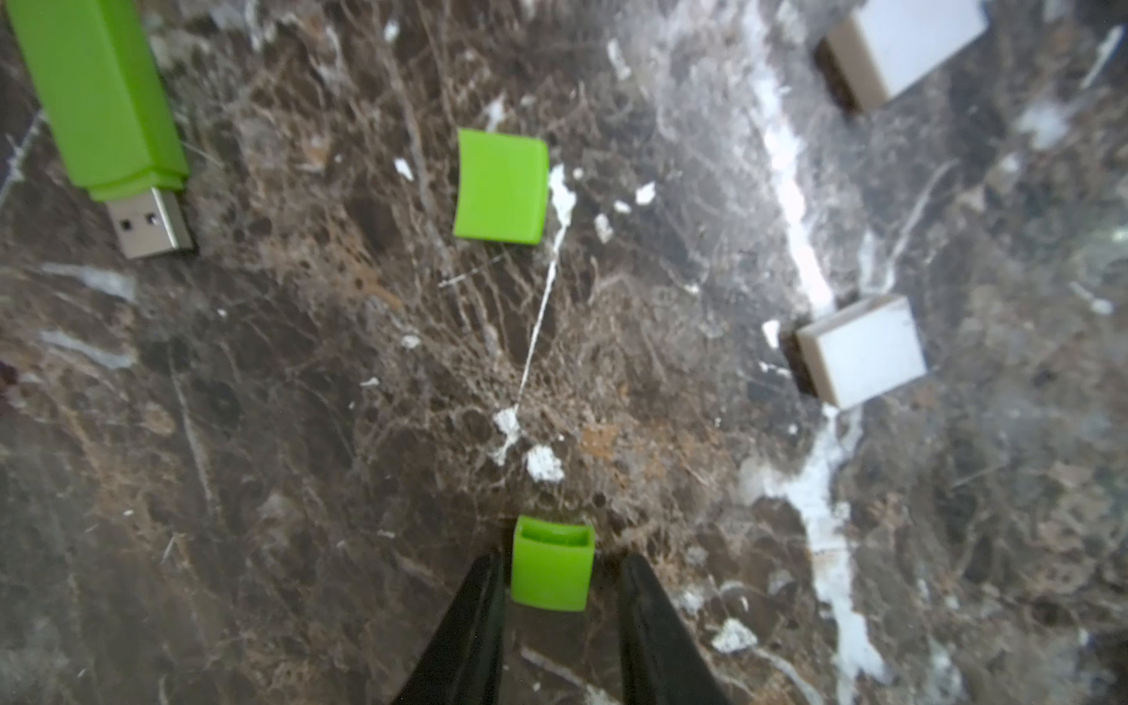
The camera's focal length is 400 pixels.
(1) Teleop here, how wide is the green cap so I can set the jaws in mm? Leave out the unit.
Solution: 18
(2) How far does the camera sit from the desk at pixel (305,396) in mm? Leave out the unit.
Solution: 95
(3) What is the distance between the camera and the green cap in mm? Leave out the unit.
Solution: 90
